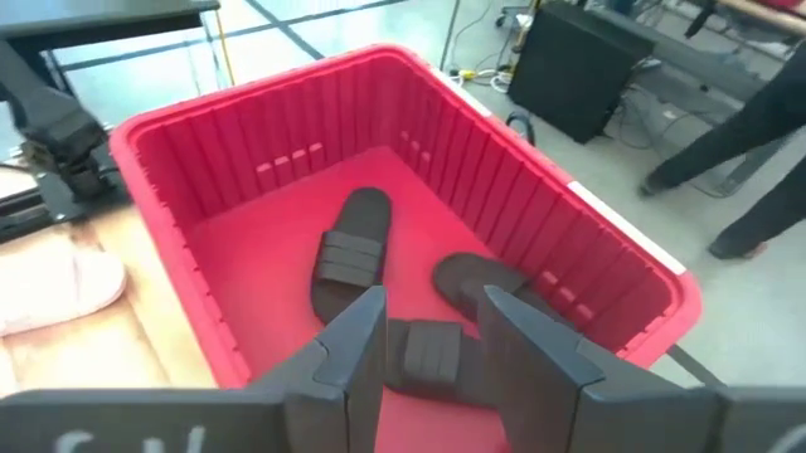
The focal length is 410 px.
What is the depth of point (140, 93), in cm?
216.7
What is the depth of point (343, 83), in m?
0.649
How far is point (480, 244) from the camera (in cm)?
66.6
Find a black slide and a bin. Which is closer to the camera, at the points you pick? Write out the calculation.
Black slide: pixel (348, 271), depth ≈ 56.9 cm
Bin: pixel (244, 161), depth ≈ 63.2 cm
Depths: 56.9 < 63.2
Closer: black slide
